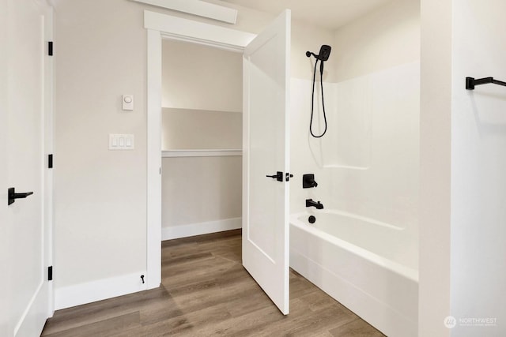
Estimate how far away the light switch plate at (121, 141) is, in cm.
191.5
